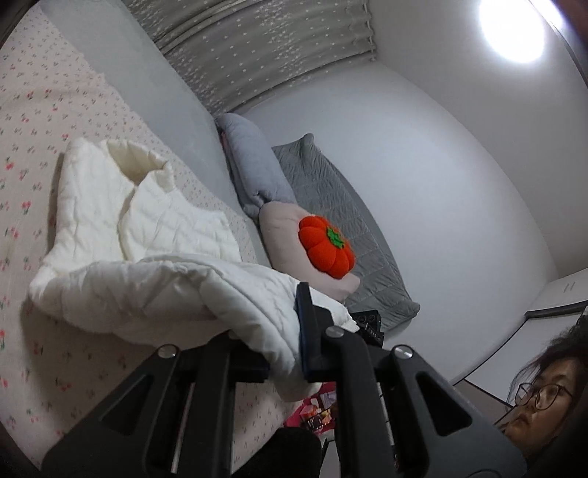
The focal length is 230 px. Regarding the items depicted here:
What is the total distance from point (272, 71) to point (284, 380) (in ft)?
9.632

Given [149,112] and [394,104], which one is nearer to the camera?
[149,112]

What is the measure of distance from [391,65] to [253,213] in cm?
280.3

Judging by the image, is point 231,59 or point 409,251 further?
point 231,59

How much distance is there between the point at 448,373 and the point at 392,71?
3.273 meters

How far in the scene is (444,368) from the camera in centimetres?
94.3

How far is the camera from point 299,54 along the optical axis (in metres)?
2.075

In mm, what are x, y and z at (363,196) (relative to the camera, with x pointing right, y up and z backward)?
(622, 284, -1667)

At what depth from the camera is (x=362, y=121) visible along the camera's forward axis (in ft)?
6.564

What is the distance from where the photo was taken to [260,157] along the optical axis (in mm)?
1222

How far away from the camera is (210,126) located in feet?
4.059

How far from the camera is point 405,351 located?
6.2 cm

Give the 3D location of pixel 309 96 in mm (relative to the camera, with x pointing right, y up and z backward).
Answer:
(326, 1696, -2419)

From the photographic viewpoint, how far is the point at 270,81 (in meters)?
2.333

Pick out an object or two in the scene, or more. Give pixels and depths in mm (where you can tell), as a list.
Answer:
- flowered sheet (44, 120)
- orange pumpkin cushion (324, 245): 1055 mm

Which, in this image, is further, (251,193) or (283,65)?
(283,65)

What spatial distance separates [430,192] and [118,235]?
183.7 centimetres

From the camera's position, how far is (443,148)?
1.528 meters
